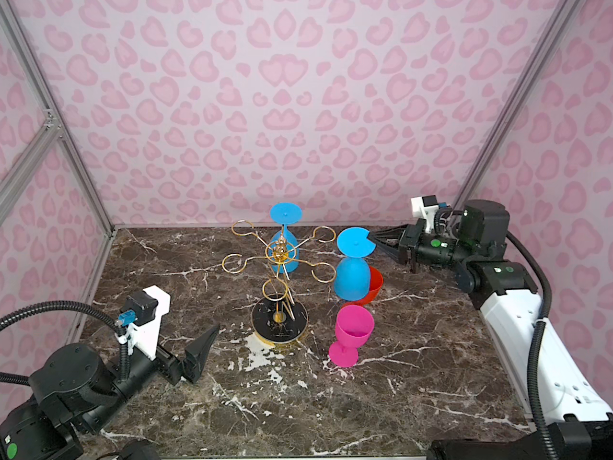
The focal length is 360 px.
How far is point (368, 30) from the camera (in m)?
0.825
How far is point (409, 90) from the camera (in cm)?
92.5
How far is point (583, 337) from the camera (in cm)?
77.1
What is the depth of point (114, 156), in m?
1.062
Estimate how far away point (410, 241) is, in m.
0.626
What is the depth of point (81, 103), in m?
0.936
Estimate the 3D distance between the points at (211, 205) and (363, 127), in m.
0.530
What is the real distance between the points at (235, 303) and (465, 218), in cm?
63.9
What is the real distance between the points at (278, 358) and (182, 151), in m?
0.645
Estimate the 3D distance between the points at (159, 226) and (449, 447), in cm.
101.8
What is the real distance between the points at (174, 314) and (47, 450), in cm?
62.5
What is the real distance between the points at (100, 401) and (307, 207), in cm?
93.6
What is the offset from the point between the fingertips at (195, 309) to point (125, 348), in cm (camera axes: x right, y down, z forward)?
-5.6, 2.5, -13.7
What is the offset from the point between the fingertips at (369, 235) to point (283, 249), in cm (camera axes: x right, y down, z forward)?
-17.0, 2.6, 3.9
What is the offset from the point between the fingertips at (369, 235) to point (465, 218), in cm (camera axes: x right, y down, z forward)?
11.7, -2.2, -13.3
